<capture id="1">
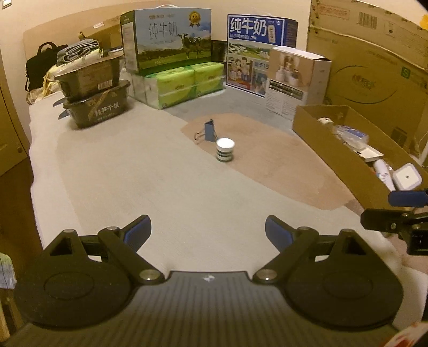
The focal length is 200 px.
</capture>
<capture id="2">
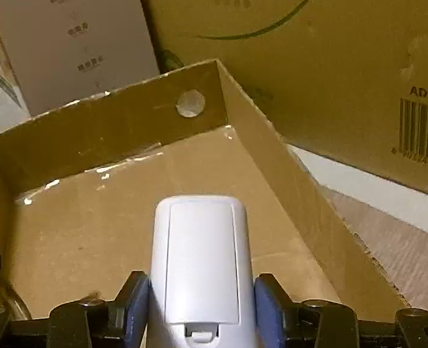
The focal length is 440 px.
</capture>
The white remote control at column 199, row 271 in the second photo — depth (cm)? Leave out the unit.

13.8

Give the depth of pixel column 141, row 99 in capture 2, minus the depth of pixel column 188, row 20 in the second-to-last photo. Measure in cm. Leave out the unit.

-12.2

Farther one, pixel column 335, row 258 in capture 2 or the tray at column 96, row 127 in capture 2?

tray at column 96, row 127 in capture 2

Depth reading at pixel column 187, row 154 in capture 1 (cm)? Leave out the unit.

37.2

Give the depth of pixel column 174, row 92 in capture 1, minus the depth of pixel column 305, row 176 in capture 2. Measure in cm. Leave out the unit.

29.3

